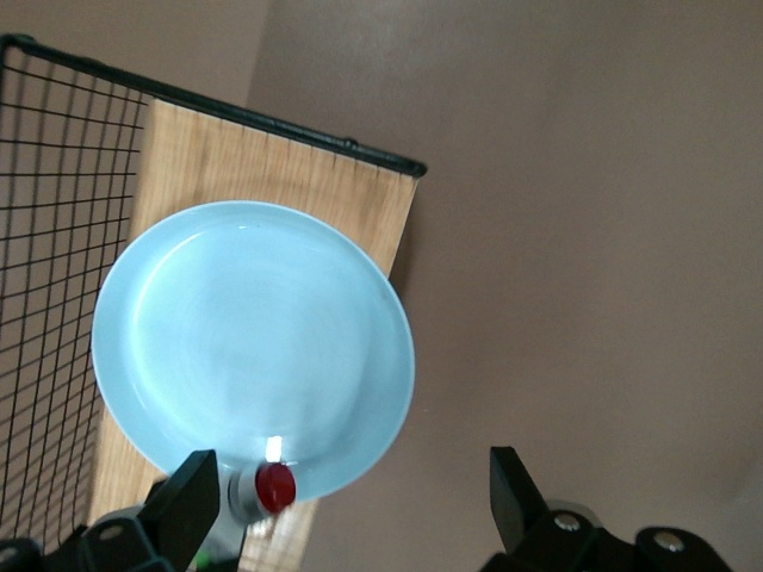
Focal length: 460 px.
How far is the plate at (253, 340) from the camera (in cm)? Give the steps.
Real size: about 17.3 cm
Edges: (95, 313), (413, 378)
Apparent size = sqrt((413 - 95)^2 + (378 - 313)^2) = 325 px
Depth = focal length * real size / apparent size = 460 * 17.3 / 325 = 24.5 cm
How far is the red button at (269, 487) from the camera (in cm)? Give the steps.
Real size: about 2.0 cm
Edges: (255, 487), (295, 487)
Apparent size = 295 - 255 = 40 px
Depth = focal length * real size / apparent size = 460 * 2.0 / 40 = 23.0 cm
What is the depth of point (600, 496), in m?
0.471
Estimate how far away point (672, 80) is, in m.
0.374
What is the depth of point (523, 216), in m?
0.406
